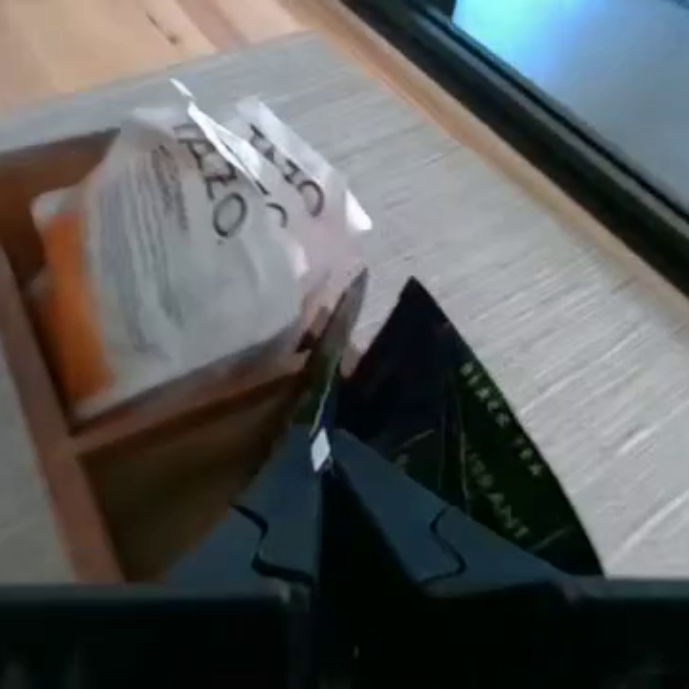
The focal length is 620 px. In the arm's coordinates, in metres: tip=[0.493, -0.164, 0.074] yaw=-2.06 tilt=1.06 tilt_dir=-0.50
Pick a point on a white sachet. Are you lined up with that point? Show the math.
White sachet: pixel (203, 221)
Where the gripper would land, going straight down: (303, 598)
Offset right in the image ~ -0.026 m
Offset up in the image ~ 0.055 m
Image right, in the arm's axes = (cos(yaw), sin(yaw)) = (cos(-2.06), sin(-2.06)) = (-0.470, -0.883)
Image up, in the arm's axes = (-sin(yaw), cos(yaw)) = (0.883, -0.470)
Move = offset right * image right + offset up * image up = -0.026 * (-0.470, -0.883) + 0.055 * (0.883, -0.470) = (0.061, -0.003) m
New position = tip + move = (0.493, -0.164) + (0.061, -0.003) = (0.554, -0.167) m
Distance to move = sqrt(0.061**2 + (-0.003)**2) = 0.061 m
Lined up (within 0.02 m)? 0.061 >= 0.02, so no
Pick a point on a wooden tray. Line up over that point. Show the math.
Wooden tray: pixel (58, 410)
Where the gripper would land, going straight down: (303, 598)
Offset right in the image ~ -0.059 m
Offset up in the image ~ 0.024 m
Image right, in the arm's axes = (cos(yaw), sin(yaw)) = (cos(-2.06), sin(-2.06)) = (-0.470, -0.883)
Image up, in the arm's axes = (-sin(yaw), cos(yaw)) = (0.883, -0.470)
Move = offset right * image right + offset up * image up = -0.059 * (-0.470, -0.883) + 0.024 * (0.883, -0.470) = (0.049, 0.041) m
New position = tip + move = (0.493, -0.164) + (0.049, 0.041) = (0.542, -0.123) m
Distance to move = sqrt(0.049**2 + 0.041**2) = 0.064 m
Already lined up (within 0.02 m)? 0.064 >= 0.02, so no
